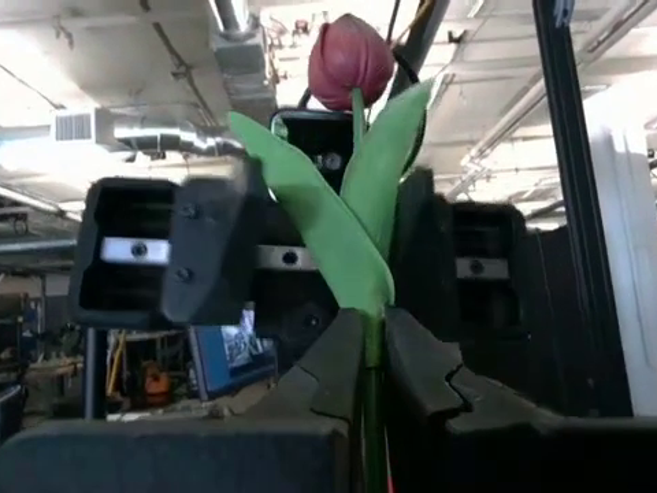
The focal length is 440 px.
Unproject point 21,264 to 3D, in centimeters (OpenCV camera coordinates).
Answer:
(-335.1, 20.2, 476.7)

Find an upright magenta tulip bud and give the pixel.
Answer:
[349, 62]

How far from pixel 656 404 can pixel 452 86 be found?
3044mm

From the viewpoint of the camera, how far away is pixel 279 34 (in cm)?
283.9

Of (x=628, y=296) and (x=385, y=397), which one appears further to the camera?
(x=628, y=296)

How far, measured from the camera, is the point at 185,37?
115.65 inches

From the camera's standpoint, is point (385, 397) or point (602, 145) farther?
point (602, 145)

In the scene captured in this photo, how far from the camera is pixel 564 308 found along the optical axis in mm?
3605

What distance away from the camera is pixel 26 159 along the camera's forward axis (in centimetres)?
353.1

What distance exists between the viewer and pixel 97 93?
11.060 feet

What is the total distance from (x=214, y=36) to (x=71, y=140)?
5.479ft

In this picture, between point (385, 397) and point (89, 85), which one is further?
point (89, 85)

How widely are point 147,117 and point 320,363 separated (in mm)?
3992

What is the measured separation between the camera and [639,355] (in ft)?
11.650

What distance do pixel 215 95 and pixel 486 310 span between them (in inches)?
148.48

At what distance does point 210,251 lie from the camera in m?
0.157

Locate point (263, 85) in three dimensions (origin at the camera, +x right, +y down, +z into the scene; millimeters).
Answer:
(-437, -1079, 2978)

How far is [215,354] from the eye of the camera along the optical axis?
0.944 meters
